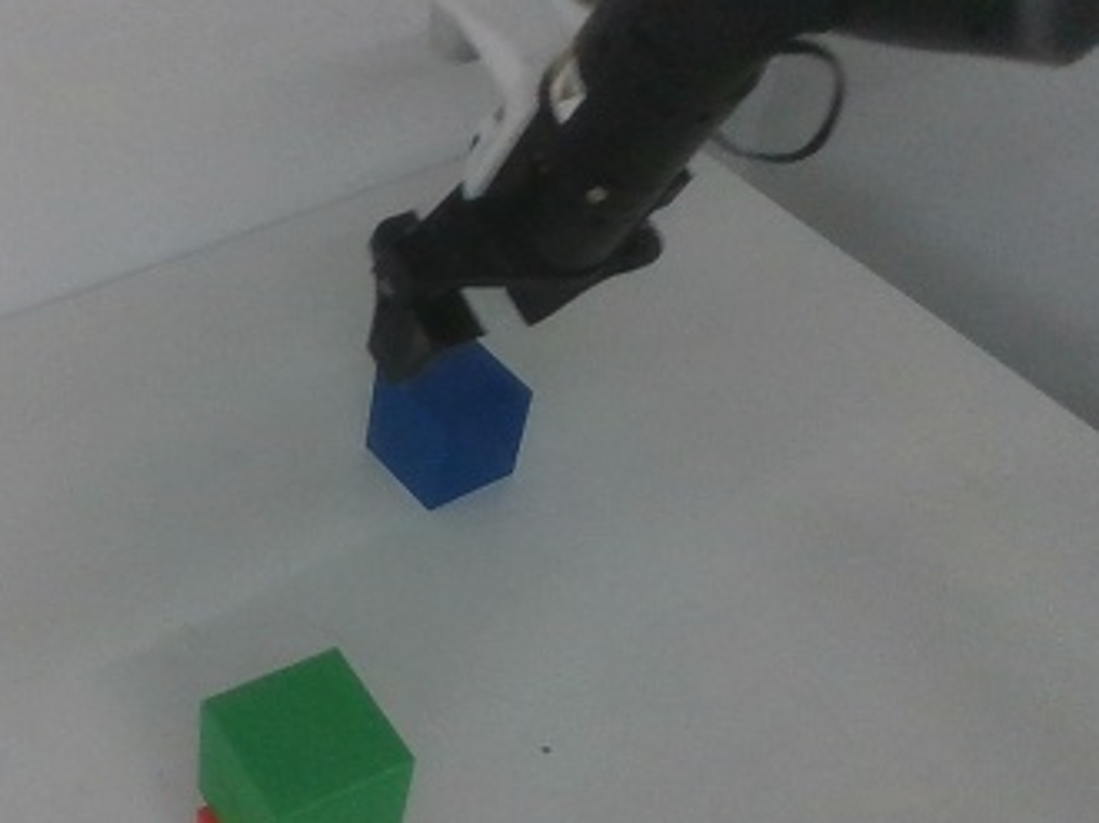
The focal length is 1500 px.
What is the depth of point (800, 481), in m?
0.687
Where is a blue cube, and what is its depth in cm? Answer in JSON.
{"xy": [447, 418], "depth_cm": 63.7}
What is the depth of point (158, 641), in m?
0.608
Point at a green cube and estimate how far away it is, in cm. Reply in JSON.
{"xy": [308, 764], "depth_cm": 45.1}
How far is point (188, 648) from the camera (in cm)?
60.6
